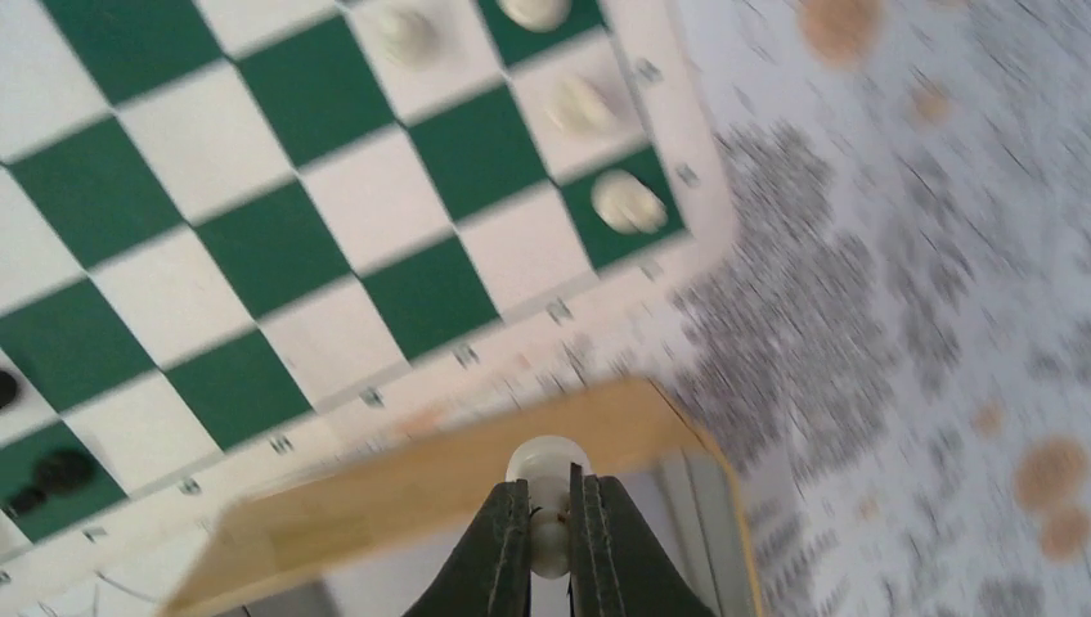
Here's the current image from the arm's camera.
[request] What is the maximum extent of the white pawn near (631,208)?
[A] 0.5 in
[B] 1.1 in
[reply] B
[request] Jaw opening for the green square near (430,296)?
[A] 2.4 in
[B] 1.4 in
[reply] B
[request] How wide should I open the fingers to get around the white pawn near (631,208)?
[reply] 0.7 in
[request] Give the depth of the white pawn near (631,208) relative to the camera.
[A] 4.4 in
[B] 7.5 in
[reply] B
